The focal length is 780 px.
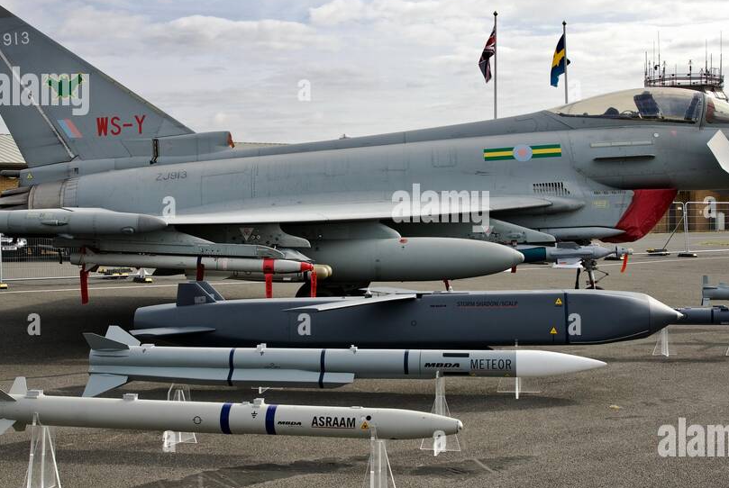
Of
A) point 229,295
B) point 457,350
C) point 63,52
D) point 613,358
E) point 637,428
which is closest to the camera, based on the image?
point 637,428

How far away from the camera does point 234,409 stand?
651 centimetres

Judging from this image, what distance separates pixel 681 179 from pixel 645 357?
3126 millimetres

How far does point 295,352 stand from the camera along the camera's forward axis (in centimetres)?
856

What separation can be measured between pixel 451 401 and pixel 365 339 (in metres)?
1.52

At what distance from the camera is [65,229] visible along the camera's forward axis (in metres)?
12.2

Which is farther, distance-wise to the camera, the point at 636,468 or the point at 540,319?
the point at 540,319

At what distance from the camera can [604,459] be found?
6.42 metres

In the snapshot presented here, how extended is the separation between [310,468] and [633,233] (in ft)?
25.5

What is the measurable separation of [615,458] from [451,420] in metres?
1.52

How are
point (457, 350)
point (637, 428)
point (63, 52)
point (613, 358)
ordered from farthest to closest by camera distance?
point (63, 52) → point (613, 358) → point (457, 350) → point (637, 428)

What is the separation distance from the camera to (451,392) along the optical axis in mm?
9363

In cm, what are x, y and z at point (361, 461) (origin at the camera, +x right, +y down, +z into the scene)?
(-2, 191, 683)

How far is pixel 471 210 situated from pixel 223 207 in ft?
13.7

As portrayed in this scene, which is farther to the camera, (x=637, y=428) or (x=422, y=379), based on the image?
(x=422, y=379)

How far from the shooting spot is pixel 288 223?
41.1 feet

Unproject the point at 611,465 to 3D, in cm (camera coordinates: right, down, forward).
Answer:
(205, 184, 627)

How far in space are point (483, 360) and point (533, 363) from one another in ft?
1.74

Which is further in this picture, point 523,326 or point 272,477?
point 523,326

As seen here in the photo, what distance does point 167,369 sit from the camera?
8.68 metres

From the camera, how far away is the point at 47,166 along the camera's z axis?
47.9 feet

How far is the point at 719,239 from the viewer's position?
1793 inches

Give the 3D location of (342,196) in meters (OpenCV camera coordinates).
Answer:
(-0.35, -0.79, 13.10)
